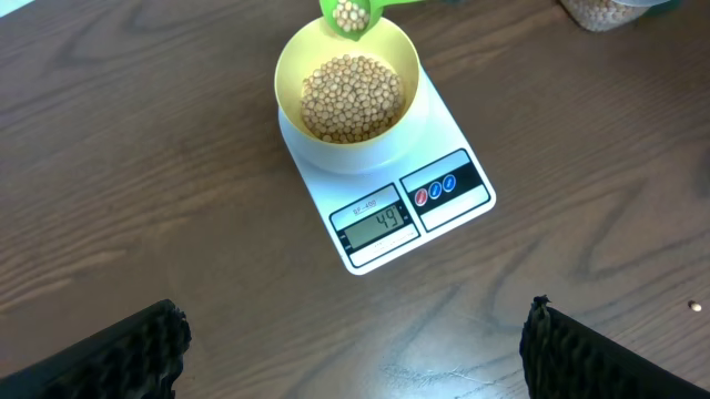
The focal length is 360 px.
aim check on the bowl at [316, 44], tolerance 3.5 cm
no
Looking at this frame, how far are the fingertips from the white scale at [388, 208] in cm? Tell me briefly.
23.7 cm, roughly.
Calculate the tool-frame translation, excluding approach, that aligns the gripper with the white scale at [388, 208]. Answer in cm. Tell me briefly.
Move 2.9 cm right and 8.0 cm down.
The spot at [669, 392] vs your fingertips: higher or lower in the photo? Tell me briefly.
In the photo, the spot at [669, 392] appears lower than the fingertips.
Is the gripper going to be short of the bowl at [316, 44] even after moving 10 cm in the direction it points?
yes
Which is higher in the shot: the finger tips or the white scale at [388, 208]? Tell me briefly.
The white scale at [388, 208] is higher in the shot.
